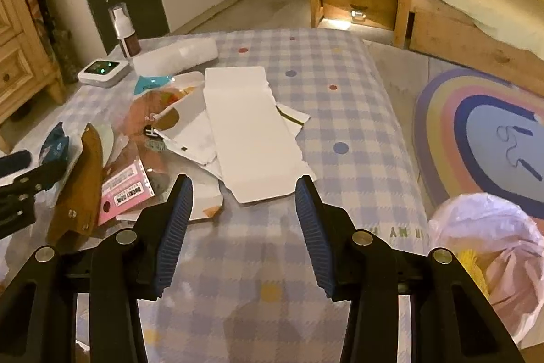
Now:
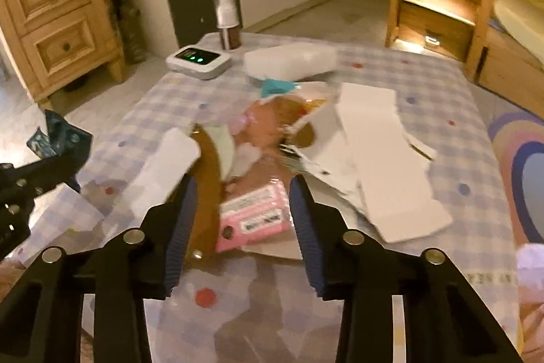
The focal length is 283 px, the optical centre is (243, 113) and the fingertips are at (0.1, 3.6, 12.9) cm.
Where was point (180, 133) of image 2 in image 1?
[76, 135]
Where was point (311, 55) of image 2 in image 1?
[186, 50]
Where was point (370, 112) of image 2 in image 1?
[238, 90]
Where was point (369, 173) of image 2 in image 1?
[227, 144]
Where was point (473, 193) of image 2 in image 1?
[351, 150]
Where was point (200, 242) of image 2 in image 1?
[85, 218]
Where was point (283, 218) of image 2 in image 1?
[143, 189]
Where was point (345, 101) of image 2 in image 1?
[209, 84]
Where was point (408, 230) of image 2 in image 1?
[265, 191]
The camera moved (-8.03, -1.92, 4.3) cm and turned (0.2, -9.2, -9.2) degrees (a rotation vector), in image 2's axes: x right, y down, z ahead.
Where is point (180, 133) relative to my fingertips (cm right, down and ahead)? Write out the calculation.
Same point in image 1: (76, 135)
Lens distortion: too large to triangulate
Estimated depth ≈ 23.8 cm
Right of the camera = (x − centre x) × depth / focal length = (180 − 243) × 23.8 / 283 = -5.3 cm
Down from the camera = (y − centre y) × depth / focal length = (133 − 113) × 23.8 / 283 = 1.7 cm
Offset = (right, down, depth) − fingertips = (-5.3, 1.7, 23.8) − (0.1, 3.6, 12.9) = (-5.4, -1.9, 10.9) cm
If I closed now, would that point be between the fingertips? no
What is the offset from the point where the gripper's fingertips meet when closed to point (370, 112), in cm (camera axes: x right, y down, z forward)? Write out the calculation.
Same point in image 1: (238, 90)
Lens distortion: too large to triangulate
Estimated depth ≈ 26.7 cm
Right of the camera ≈ 12.9 cm
Down from the camera ≈ -0.1 cm
Offset = (right, down, depth) − fingertips = (12.9, -0.1, 26.7) − (0.1, 3.6, 12.9) = (12.8, -3.7, 13.8) cm
If I closed now, would that point be between the fingertips? no
